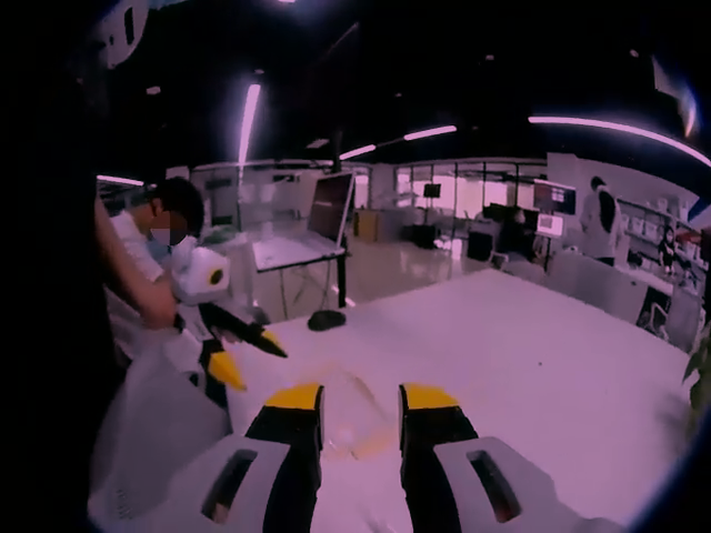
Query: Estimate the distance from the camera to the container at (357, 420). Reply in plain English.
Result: 1.0 ft, roughly.
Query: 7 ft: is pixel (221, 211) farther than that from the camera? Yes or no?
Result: yes
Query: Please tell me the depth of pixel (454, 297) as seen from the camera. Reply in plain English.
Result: It's roughly 2.5 ft from the lens.
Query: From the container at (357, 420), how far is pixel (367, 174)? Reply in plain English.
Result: Best guess: 18.6 ft.
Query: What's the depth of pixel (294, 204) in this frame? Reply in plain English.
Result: Pixel (294, 204) sits about 16.5 ft away.
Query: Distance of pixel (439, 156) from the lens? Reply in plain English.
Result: About 16.0 ft from the camera.
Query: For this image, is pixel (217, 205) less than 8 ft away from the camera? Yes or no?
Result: no
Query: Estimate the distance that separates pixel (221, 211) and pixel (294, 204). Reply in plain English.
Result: Roughly 5.9 ft in a straight line.
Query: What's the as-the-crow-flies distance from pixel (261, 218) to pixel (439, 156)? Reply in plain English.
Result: approx 14.4 ft
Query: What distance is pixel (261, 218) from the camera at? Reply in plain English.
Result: 16.1 ft.
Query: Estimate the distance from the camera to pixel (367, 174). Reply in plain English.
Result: Somewhere near 17.5 ft.
